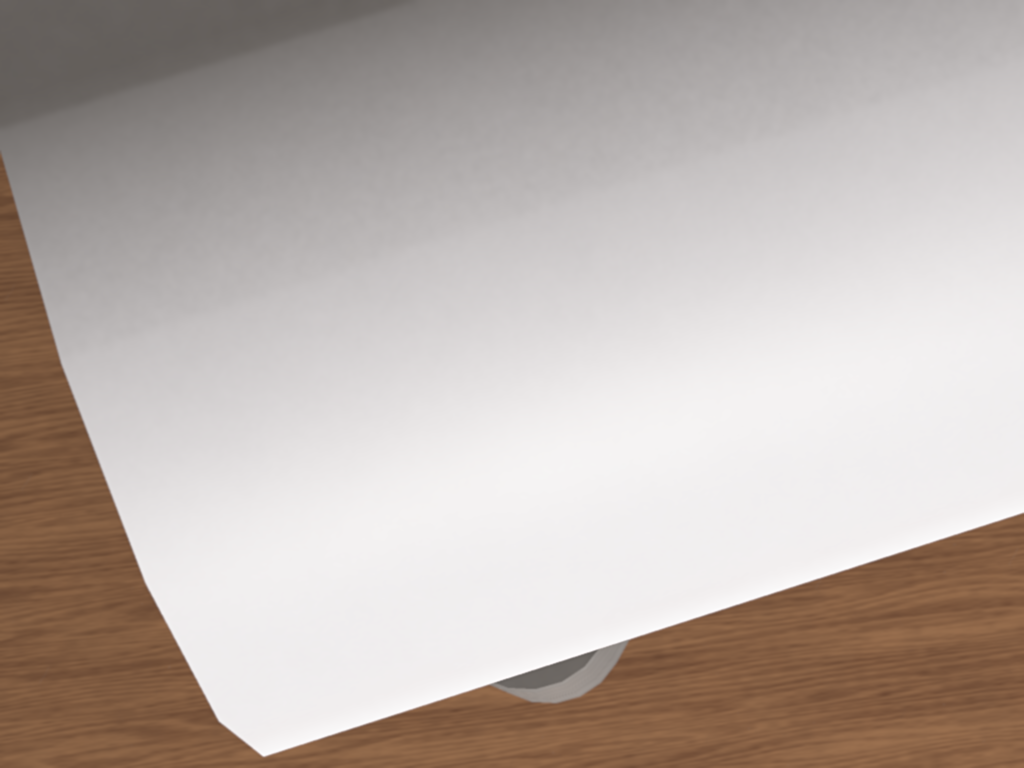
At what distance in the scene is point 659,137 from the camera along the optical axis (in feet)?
0.586

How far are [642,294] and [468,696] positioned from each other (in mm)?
1451

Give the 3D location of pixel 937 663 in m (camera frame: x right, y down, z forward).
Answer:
(0.363, 0.238, 1.606)

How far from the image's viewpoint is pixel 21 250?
165.8cm

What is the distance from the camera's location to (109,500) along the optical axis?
1.629m

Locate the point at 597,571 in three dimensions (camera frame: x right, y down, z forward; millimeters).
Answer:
(9, 20, 198)

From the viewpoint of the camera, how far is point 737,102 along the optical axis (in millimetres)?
179

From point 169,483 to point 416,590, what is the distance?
0.029 meters

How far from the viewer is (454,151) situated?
0.178m

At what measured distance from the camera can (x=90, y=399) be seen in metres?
0.177

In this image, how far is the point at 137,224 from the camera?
0.583ft

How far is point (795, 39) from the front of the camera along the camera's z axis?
0.589 ft

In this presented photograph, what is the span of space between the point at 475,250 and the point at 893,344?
0.043m

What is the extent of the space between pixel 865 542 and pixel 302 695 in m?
0.066

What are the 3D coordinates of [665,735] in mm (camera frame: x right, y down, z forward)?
(130, 298, 1600)

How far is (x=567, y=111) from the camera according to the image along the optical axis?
179 millimetres

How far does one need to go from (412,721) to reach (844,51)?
146.4cm
